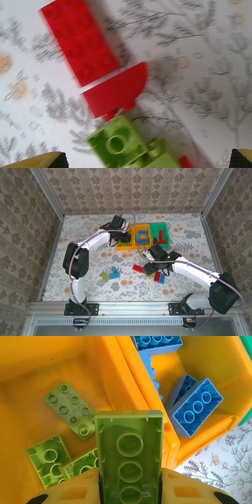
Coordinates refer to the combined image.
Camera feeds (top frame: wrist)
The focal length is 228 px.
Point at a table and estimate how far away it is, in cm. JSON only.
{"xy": [231, 23], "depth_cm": 17.7}
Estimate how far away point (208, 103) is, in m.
0.179
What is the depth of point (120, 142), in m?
0.162
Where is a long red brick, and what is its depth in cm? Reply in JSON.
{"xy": [78, 37], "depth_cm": 16.0}
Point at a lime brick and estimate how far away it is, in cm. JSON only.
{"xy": [115, 143], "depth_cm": 16.1}
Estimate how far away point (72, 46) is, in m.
0.160
